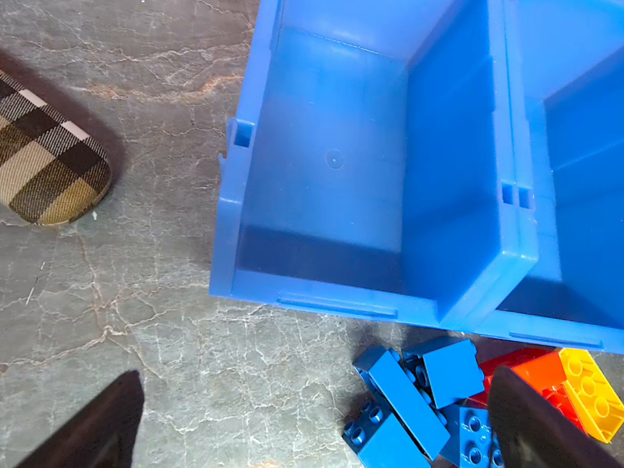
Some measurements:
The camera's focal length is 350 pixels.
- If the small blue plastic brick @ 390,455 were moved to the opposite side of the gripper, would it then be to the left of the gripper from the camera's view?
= yes
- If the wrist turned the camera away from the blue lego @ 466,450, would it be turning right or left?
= left
